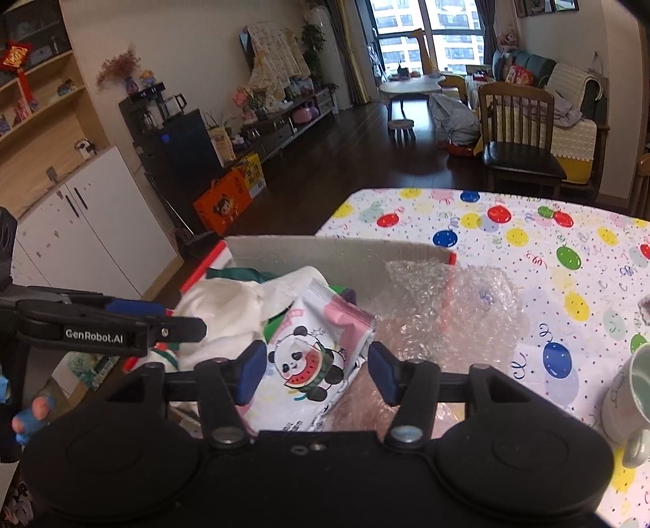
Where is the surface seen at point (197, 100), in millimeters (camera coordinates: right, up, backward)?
(-1067, 1556, -2190)

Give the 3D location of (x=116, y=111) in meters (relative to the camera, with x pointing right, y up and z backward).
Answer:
(-1.418, 1.164, -1.540)

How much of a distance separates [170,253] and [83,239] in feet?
2.12

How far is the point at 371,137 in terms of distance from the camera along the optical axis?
2.89 metres

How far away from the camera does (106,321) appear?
0.13m

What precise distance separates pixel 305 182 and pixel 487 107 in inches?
59.90

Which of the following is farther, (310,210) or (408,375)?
(310,210)

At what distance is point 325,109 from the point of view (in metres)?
3.61

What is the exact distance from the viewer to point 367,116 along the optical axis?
11.595 ft

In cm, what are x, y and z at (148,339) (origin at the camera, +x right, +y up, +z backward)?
(-9.6, -3.5, -14.9)

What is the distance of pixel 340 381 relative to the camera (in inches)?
8.79

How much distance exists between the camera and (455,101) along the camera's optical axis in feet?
6.17

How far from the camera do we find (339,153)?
8.969 ft

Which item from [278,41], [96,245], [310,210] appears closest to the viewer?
[96,245]

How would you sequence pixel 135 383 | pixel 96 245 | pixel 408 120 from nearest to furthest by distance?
pixel 135 383, pixel 96 245, pixel 408 120

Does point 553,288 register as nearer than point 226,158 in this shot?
Yes

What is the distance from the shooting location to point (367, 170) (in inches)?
91.24

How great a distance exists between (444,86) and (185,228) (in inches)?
145.83

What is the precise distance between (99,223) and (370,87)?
4.28 metres

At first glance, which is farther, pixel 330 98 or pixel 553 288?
pixel 330 98

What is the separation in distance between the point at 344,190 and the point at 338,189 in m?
0.05

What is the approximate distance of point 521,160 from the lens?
1.16 m

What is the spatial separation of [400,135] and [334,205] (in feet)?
4.70
